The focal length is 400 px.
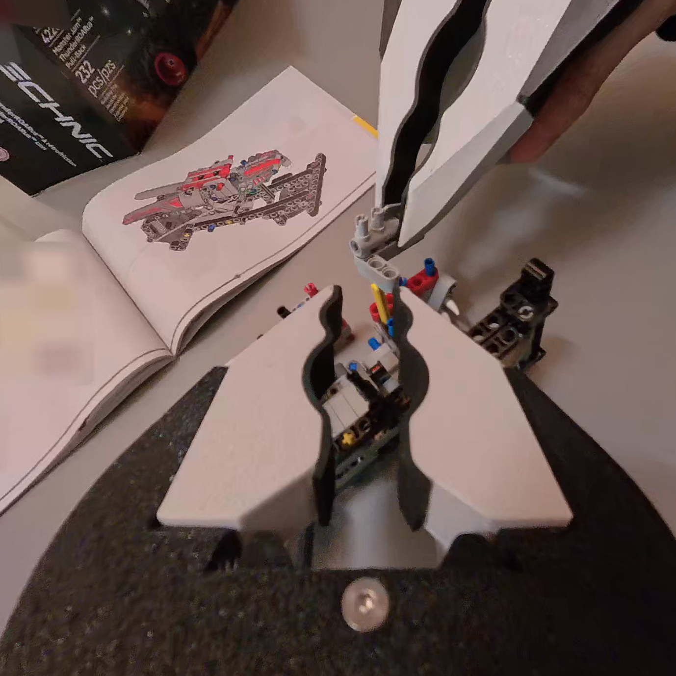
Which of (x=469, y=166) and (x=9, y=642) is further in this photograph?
(x=469, y=166)

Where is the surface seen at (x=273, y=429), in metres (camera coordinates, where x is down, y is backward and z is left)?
(0.018, -0.081, 0.012)

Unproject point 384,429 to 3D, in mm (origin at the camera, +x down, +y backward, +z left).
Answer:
(37, -158, -20)

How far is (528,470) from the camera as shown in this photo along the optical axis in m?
0.07

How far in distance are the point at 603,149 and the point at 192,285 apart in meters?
0.26

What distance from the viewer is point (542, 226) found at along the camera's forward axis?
0.715 feet

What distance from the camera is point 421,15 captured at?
0.14m

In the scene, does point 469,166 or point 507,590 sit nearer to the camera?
point 507,590

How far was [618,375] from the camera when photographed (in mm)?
187

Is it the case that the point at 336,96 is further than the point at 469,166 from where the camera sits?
Yes

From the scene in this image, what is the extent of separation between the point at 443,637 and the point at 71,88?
33.0 cm

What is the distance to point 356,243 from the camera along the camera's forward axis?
0.509 ft

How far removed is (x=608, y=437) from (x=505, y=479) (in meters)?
0.15

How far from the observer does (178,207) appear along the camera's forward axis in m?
0.27

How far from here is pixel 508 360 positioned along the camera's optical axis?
151 mm

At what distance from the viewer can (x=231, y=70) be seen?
1.022ft

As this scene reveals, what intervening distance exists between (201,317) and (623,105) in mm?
287

